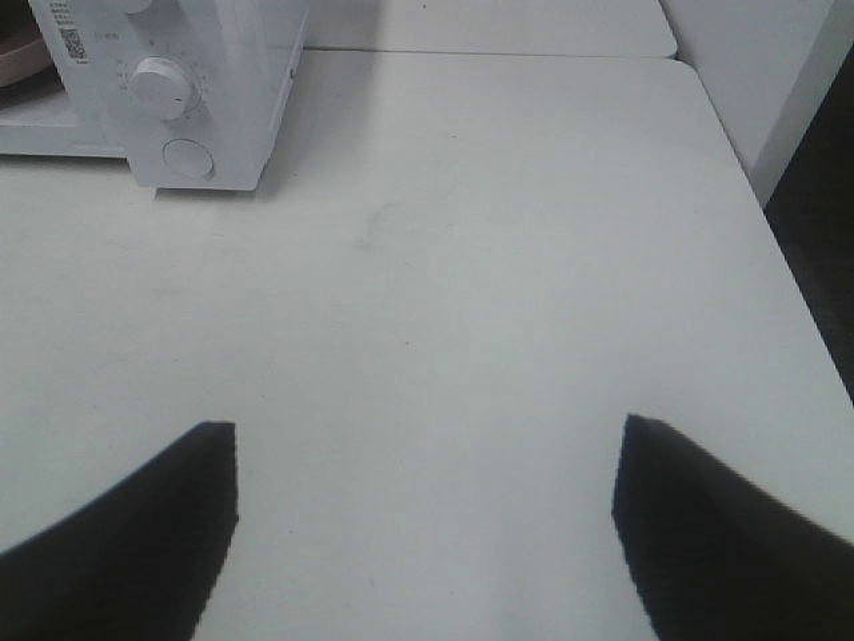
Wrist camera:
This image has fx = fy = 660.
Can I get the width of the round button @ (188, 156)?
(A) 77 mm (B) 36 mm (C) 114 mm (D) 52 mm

B

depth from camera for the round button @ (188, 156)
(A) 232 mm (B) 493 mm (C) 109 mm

B

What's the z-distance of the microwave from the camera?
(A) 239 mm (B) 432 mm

B

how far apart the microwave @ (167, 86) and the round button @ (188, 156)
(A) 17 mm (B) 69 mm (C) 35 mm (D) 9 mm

B

